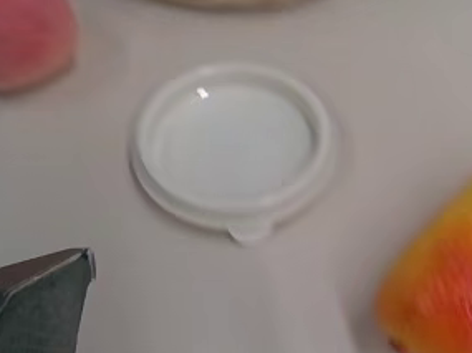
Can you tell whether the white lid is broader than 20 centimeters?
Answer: No.
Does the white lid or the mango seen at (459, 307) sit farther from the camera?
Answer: The white lid.
